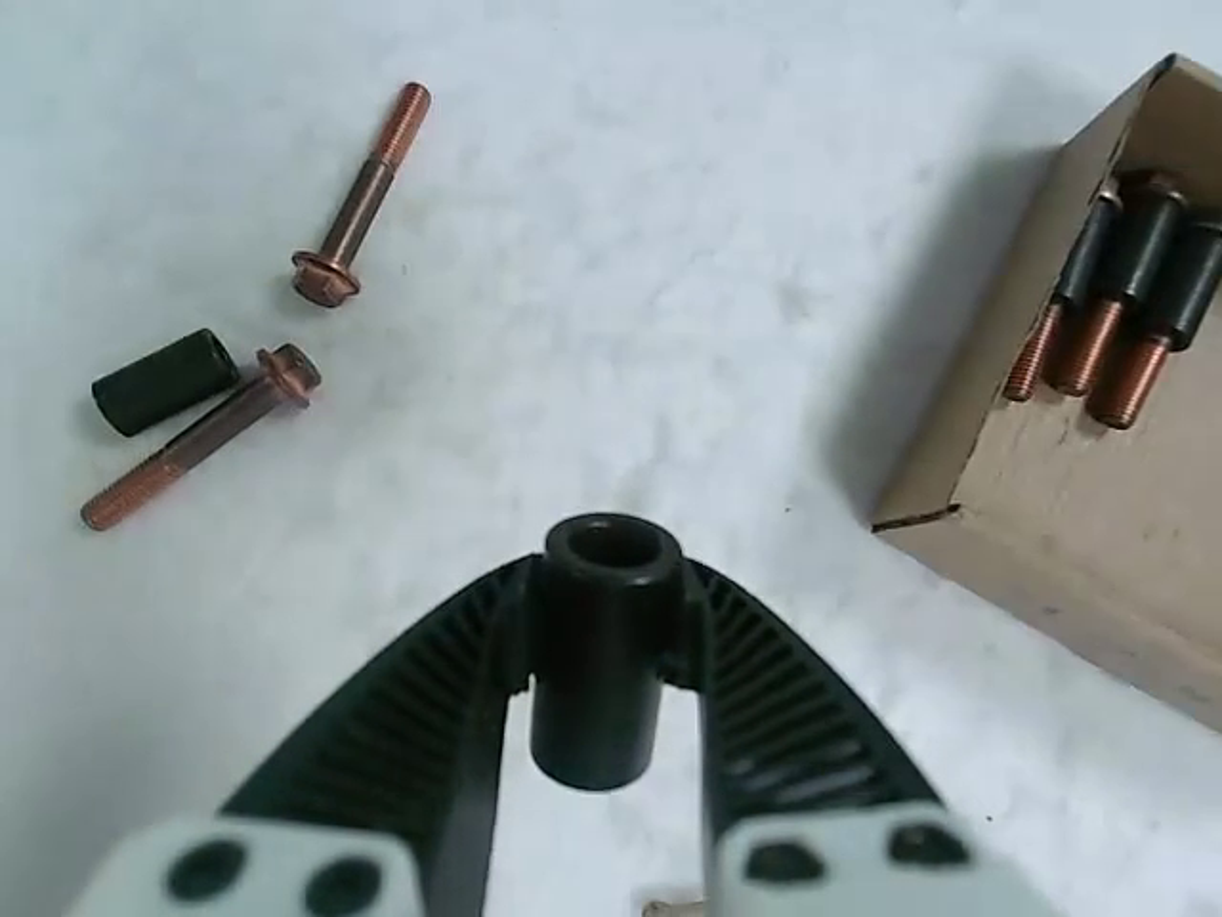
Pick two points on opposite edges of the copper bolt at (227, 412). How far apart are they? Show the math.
Actual size ≈ 6.8 cm
Opposite edges: (98, 493), (310, 361)
Size in the image = √((310 − 98)² + (493 − 361)²) = 250 px
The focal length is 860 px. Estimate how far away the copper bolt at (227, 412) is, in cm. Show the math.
Distance = focal length × actual size ÷ size in the image = 860 × 6.8 ÷ 250 = 23.4 cm
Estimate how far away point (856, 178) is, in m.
0.278
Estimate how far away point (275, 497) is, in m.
0.249
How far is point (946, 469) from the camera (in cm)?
22.4
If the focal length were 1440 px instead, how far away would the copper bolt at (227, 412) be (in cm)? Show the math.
Distance = focal length × actual size ÷ size in the image = 1440 × 6.8 ÷ 250 = 39.2 cm
